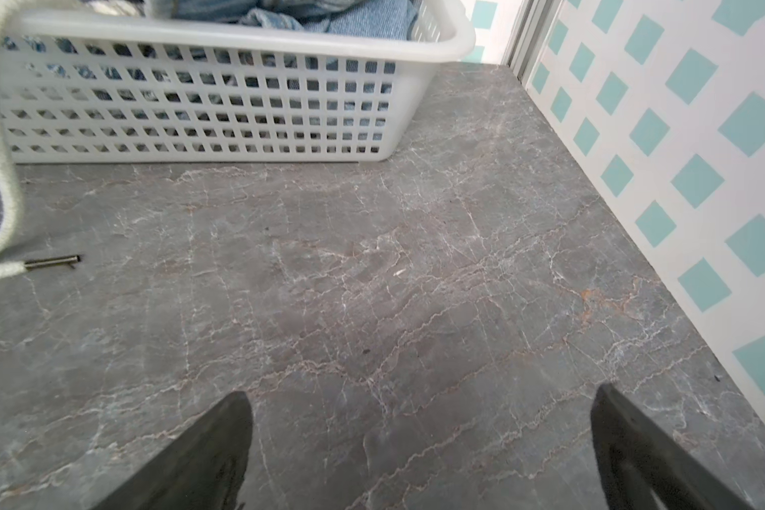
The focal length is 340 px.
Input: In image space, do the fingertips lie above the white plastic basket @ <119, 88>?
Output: no
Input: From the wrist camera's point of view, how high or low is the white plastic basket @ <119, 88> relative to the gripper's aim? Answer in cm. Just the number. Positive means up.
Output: 7.0
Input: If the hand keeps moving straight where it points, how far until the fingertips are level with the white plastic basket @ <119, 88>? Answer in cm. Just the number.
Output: 12.9
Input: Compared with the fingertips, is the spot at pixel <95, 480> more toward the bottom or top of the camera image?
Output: bottom
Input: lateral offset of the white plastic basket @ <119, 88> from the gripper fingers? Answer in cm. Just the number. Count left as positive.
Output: 16.1
